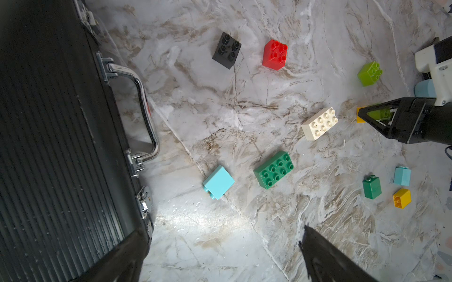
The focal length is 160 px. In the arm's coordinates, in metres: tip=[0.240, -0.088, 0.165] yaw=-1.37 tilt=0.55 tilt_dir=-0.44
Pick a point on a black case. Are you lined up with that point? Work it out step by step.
Black case: pixel (71, 214)
Going straight down, the gripper lands at: (188, 178)
Error right in the image: about -0.115 m
Error up in the image: about -0.009 m
Image right, in the arm's axes = (cos(yaw), sin(yaw)) = (cos(-1.37), sin(-1.37)) = (0.199, -0.980)
Image up, in the arm's axes = (-sin(yaw), cos(yaw)) = (0.980, 0.199)
Move = error right * image right + error up * image up = -0.115 * (0.199, -0.980) + (-0.009) * (0.980, 0.199) = (-0.032, 0.111) m
Goal = tip + move = (0.240, -0.088) + (-0.032, 0.111) = (0.208, 0.023) m
Distance to move = sqrt((-0.032)^2 + 0.111^2) = 0.116 m
Lined up (within 0.02 m)? 0.116 >= 0.02, so no
